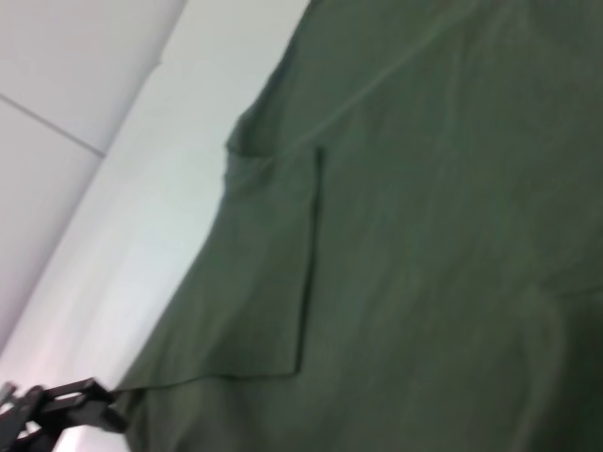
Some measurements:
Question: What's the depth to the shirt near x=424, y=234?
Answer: 13.8 in

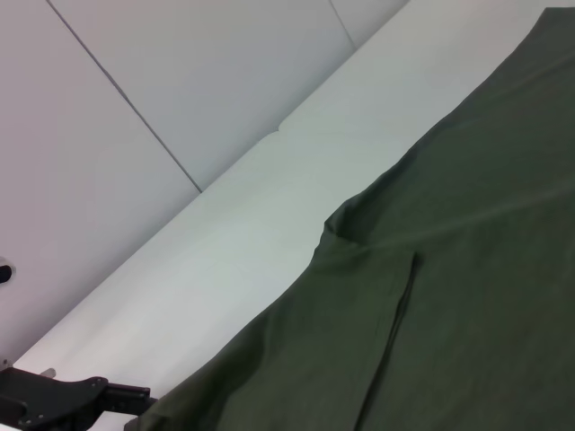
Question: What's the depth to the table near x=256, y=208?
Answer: 28.3 in

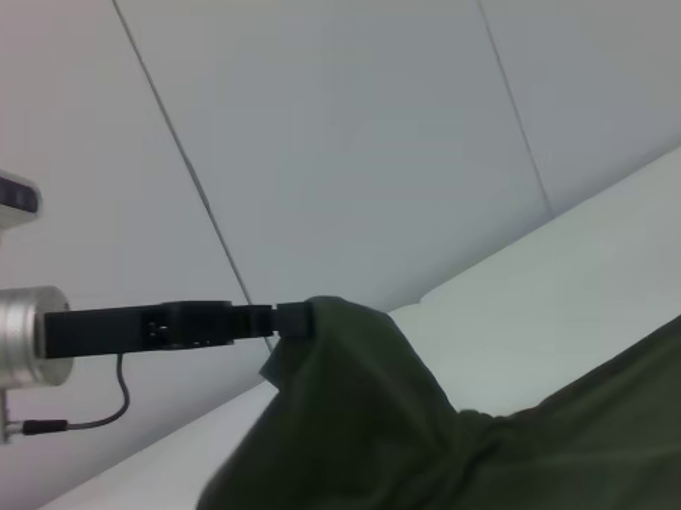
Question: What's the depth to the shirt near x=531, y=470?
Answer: 18.2 in

